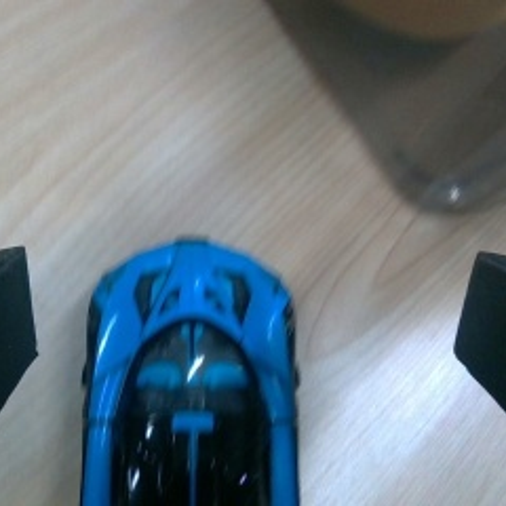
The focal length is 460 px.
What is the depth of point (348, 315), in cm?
17.2
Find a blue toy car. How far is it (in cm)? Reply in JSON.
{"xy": [190, 378], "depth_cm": 13.6}
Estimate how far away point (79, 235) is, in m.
0.180
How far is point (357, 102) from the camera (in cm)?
20.5
